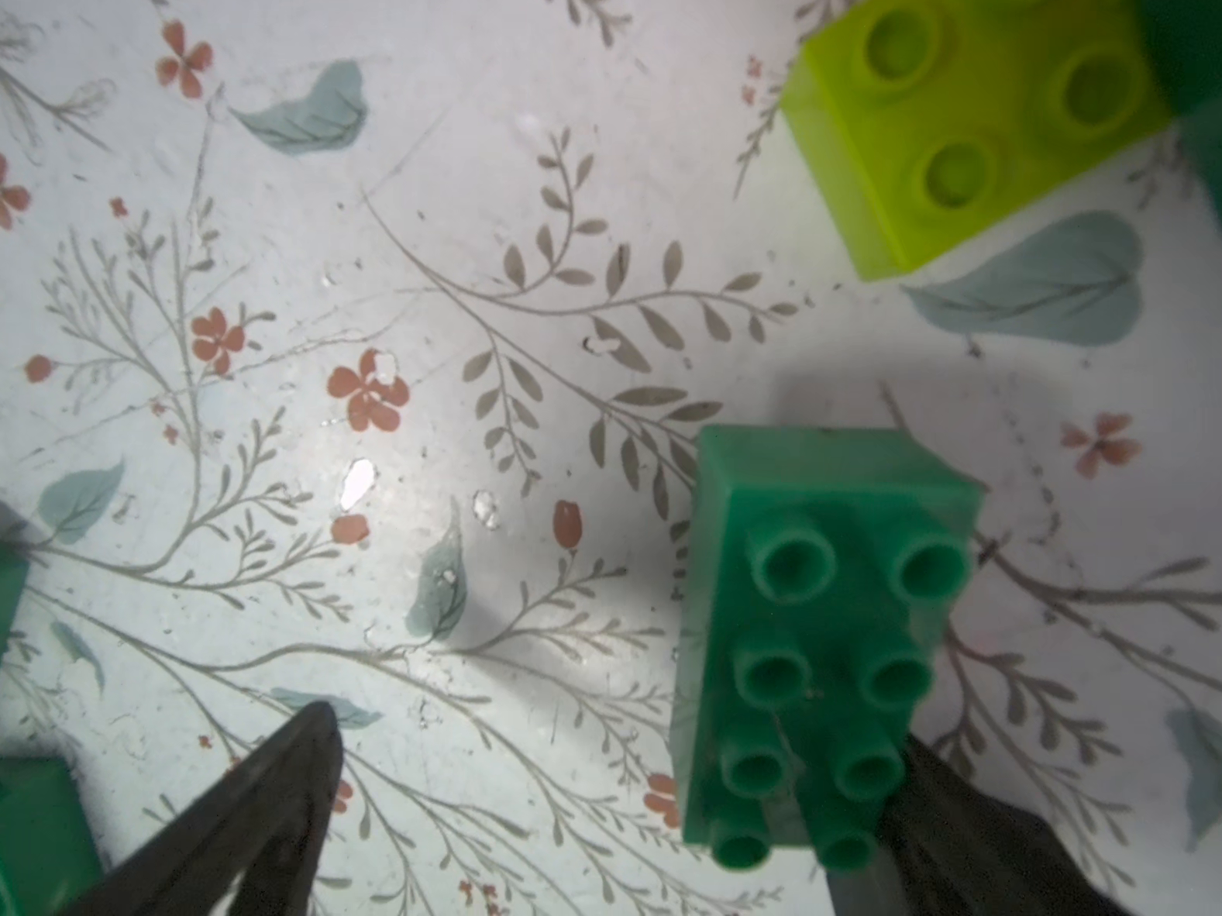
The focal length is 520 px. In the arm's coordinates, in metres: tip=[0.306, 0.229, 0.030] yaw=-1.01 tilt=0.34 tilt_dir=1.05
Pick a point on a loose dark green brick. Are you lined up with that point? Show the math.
Loose dark green brick: at (824, 630)
Spot straight below the gripper: (612, 679)
Gap right in the picture ≈ 0.033 m
Gap up in the picture ≈ 0.030 m
Picture right, in the arm's axes = (cos(yaw), sin(yaw)) = (cos(-1.01), sin(-1.01)) = (0.532, -0.847)
Picture up, in the arm's axes = (-sin(yaw), cos(yaw)) = (0.847, 0.532)
Move = gap right * picture right + gap up * picture up = 0.033 * (0.532, -0.847) + 0.030 * (0.847, 0.532) = (0.043, -0.012) m
Target = tip + move = (0.306, 0.229) + (0.043, -0.012) = (0.349, 0.217) m
Distance to move = sqrt(0.043^2 + (-0.012)^2) = 0.045 m
Lined up (within 0.02 m)? 0.045 >= 0.02, so no
